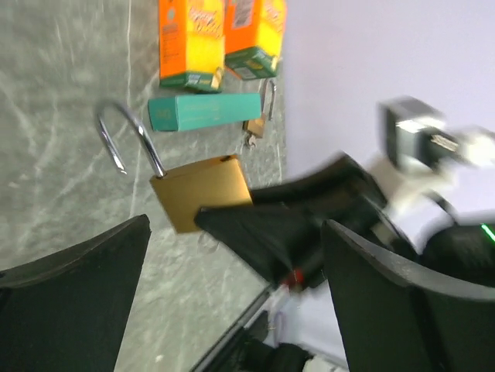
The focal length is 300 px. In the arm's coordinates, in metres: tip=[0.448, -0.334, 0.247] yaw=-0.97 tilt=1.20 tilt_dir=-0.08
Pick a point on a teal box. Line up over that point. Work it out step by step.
Teal box: pixel (205, 111)
Spot straight below the gripper: (27, 195)
Offset right in the picture ≈ 0.179 m
Offset up in the picture ≈ 0.097 m
Picture right, in the arm's axes = (cos(yaw), sin(yaw)) = (cos(-0.97), sin(-0.97)) = (0.565, -0.825)
Picture up, in the arm's axes = (-sin(yaw), cos(yaw)) = (0.825, 0.565)
Move = offset right · picture right + offset up · picture up = 0.179 · (0.565, -0.825) + 0.097 · (0.825, 0.565) = (0.181, -0.093) m
Goal = tip + move = (0.448, -0.334) + (0.181, -0.093) = (0.629, -0.427) m
Distance to move = √(0.181² + (-0.093)²) = 0.203 m
Lined up to begin with (within 0.02 m)? 0.203 ≥ 0.02, so no
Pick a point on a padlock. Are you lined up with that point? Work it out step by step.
Padlock: pixel (201, 190)
Spot straight below the gripper: (27, 195)
Offset right in the picture ≈ 0.040 m
Offset up in the picture ≈ 0.011 m
Picture right, in the arm's axes = (cos(yaw), sin(yaw)) = (cos(-0.97), sin(-0.97)) = (0.565, -0.825)
Picture up, in the arm's axes = (-sin(yaw), cos(yaw)) = (0.825, 0.565)
Move = offset right · picture right + offset up · picture up = 0.040 · (0.565, -0.825) + 0.011 · (0.825, 0.565) = (0.032, -0.027) m
Goal = tip + move = (0.448, -0.334) + (0.032, -0.027) = (0.480, -0.361) m
Distance to move = √(0.032² + (-0.027)²) = 0.042 m
Lined up (within 0.02 m)? 0.042 ≥ 0.02, so no
